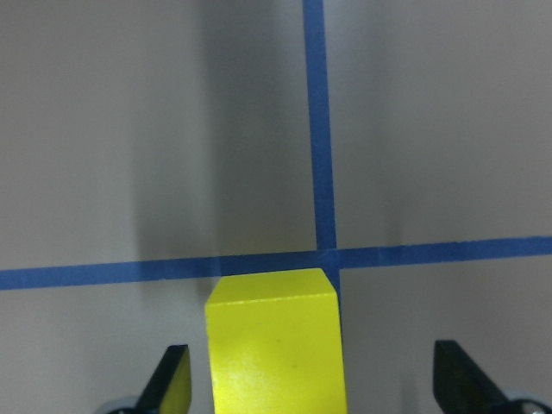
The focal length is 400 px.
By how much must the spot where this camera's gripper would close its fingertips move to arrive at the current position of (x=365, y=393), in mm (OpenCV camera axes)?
(31, 35, 40)

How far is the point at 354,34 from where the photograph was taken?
0.192m

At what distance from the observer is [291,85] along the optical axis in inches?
7.59

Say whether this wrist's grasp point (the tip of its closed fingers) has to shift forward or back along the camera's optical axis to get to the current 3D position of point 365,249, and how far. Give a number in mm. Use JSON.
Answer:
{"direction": "forward", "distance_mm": 37}

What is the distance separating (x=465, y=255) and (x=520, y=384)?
72 millimetres

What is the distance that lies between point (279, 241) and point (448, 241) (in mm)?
84

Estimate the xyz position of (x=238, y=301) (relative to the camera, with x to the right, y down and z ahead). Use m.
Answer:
(-0.015, 0.034, 0.148)

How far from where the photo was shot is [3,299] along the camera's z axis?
0.642 feet

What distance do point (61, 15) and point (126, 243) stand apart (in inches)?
4.44

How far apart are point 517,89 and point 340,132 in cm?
8.9

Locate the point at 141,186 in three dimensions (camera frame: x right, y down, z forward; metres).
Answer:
(-0.066, -0.011, 0.194)

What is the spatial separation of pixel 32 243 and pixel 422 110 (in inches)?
7.89

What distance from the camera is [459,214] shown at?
0.646 feet

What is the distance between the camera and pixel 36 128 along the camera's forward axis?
7.56 inches

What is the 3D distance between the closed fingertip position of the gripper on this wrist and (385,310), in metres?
0.056

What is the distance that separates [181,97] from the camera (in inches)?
7.57

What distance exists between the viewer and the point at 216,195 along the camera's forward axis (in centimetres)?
19.5

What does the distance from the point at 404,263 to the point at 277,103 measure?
0.100 m

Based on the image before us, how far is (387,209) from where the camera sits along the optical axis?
0.643ft

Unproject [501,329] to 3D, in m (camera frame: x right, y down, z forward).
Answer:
(0.112, 0.060, 0.200)

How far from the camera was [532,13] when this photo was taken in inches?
7.61

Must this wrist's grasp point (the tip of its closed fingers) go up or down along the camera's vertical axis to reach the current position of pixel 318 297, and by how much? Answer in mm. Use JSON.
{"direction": "up", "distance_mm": 24}
